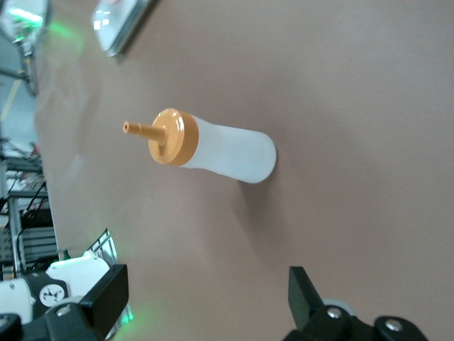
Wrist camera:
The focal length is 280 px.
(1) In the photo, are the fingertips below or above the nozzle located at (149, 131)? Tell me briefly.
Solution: In the photo, the fingertips are below the nozzle located at (149, 131).
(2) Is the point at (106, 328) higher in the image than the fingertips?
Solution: No.
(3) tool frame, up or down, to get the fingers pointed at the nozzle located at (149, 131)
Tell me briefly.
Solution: It's up.
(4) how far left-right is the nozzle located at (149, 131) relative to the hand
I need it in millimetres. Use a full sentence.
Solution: Measured left/right from the fingertips, the nozzle located at (149, 131) sits 59 millimetres left.
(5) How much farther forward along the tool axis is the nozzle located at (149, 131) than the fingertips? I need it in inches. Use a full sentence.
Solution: In the pointing direction, the distance still to close between the jaws and the nozzle located at (149, 131) is 3.5 inches.
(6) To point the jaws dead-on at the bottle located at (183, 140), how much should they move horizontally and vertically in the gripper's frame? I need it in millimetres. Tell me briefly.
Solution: Move 28 millimetres left and 78 millimetres up.
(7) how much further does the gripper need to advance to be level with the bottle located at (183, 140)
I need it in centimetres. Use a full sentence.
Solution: Measured along the approach axis, the fingertips are short of the bottle located at (183, 140) by 8.8 centimetres.
